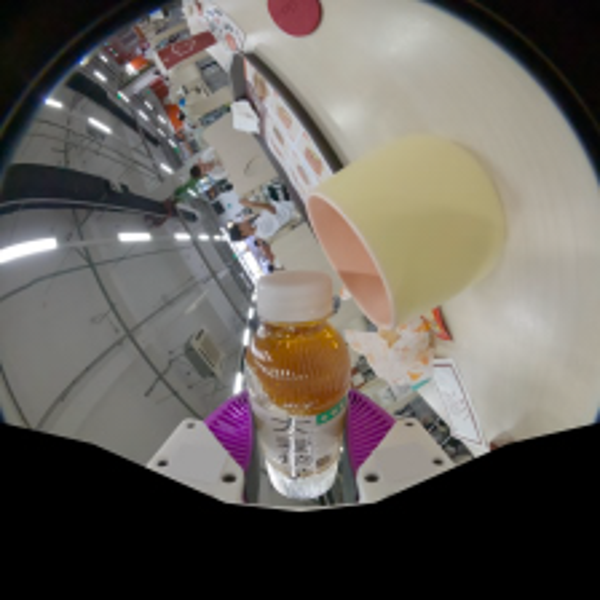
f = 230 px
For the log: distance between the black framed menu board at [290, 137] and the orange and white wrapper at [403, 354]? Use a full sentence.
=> The black framed menu board at [290, 137] and the orange and white wrapper at [403, 354] sit about 34.6 cm from each other.
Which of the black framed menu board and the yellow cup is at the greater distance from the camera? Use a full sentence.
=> Given the black framed menu board and the yellow cup, the farther one from the lens is the black framed menu board.
